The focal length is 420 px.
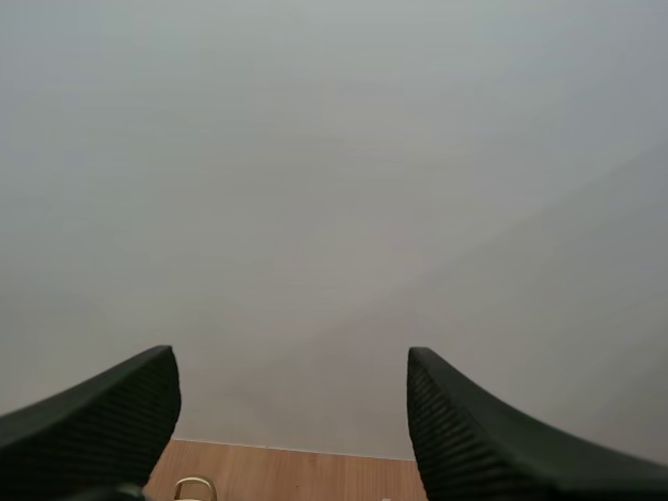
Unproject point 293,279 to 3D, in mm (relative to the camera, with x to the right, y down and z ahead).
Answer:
(-43, 31, 439)

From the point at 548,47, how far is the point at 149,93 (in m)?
0.305

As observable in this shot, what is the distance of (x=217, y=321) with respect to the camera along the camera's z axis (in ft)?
1.616

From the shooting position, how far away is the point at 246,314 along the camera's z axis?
0.480 meters

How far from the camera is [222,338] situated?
0.510 m

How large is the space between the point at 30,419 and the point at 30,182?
1.393 feet

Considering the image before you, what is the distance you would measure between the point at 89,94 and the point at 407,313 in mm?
362

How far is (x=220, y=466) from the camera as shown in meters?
0.627

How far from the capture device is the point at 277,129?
0.343 meters

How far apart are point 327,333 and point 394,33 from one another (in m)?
0.320

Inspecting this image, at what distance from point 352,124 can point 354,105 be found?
0.050 ft

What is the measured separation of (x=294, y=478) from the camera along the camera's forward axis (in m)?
0.605

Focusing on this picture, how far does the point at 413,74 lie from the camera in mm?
305

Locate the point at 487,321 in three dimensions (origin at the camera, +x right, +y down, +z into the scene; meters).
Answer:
(0.166, 0.076, 0.442)

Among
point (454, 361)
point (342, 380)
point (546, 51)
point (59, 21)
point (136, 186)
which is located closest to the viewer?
point (546, 51)

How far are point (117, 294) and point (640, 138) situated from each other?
53.8 cm

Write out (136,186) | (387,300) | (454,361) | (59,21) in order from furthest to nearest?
(454,361), (387,300), (136,186), (59,21)

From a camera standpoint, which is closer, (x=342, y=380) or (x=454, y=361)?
(x=454, y=361)

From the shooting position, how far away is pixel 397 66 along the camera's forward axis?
30.3 centimetres

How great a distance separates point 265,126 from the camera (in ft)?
1.122

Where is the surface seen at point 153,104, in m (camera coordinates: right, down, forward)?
(-0.149, -0.121, 0.342)

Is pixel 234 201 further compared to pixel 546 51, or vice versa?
pixel 234 201

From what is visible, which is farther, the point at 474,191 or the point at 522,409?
the point at 522,409
